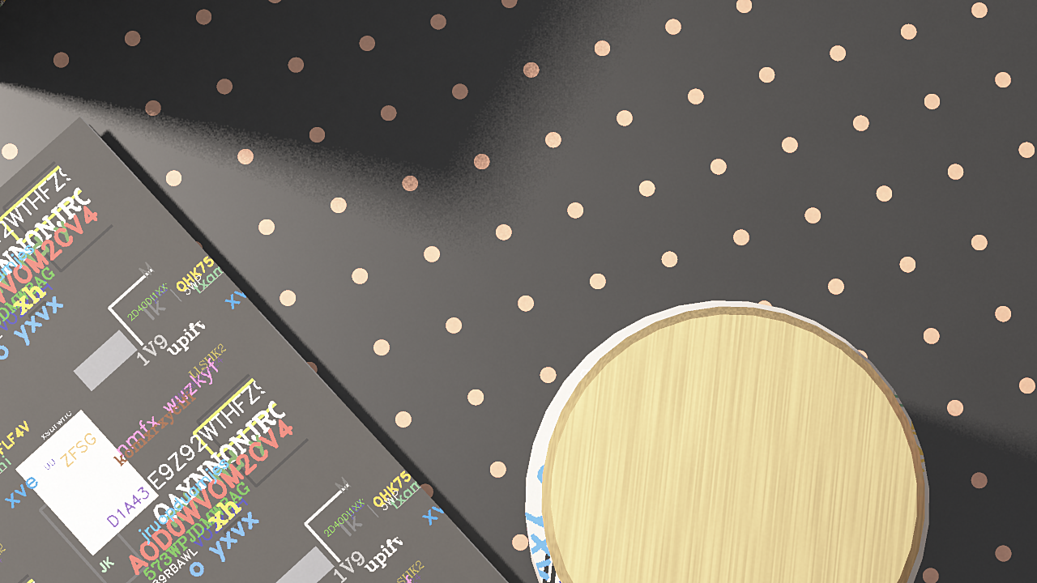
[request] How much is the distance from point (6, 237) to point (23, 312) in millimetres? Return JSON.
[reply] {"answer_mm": 20}
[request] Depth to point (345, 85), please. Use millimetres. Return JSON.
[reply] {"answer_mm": 693}
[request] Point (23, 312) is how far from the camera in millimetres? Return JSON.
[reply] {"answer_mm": 674}
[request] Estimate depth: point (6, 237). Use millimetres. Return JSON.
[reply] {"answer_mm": 677}
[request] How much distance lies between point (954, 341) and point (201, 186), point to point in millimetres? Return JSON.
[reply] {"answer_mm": 200}
